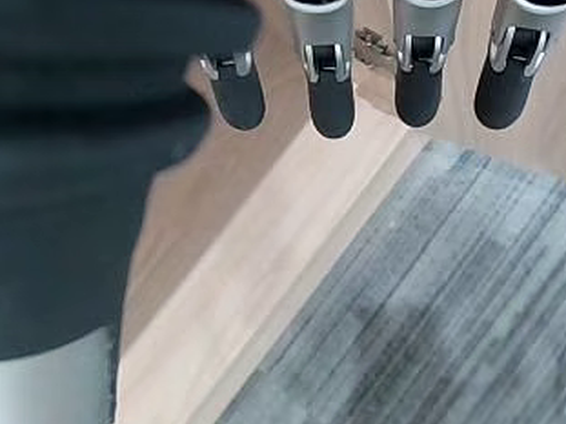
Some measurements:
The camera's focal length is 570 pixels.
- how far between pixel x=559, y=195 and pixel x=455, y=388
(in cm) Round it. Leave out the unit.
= 25
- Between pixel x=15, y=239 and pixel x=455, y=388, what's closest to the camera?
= pixel x=15, y=239
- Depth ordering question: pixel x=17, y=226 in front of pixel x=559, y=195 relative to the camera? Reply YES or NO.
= YES.
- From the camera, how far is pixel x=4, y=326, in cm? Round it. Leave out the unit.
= 6
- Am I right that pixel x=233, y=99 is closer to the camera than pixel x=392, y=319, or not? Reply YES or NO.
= YES.
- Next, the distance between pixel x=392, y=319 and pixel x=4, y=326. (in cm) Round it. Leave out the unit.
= 62
